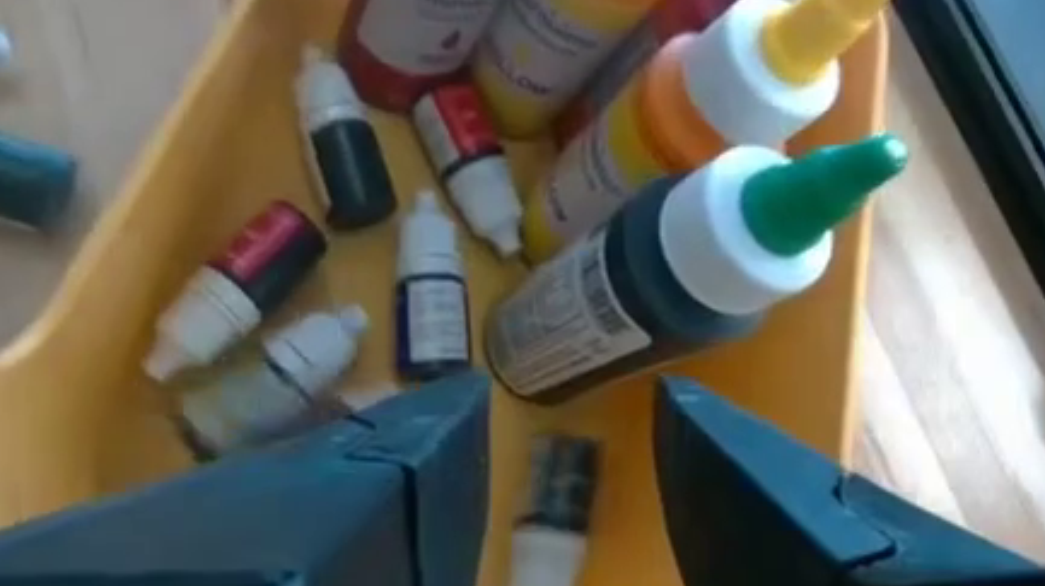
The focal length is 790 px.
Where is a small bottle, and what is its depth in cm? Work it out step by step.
Location: (551, 531)
Edge pixels: (512, 531), (585, 546)
Size in the image = √((585 - 512)² + (546 - 531)²) = 75 px
Actual size ≈ 1.8 cm
Depth = focal length × actual size / size in the image = 790 × 1.8 / 75 = 19.0 cm
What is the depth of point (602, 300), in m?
0.15
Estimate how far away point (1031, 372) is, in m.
0.30
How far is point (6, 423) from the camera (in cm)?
11.8
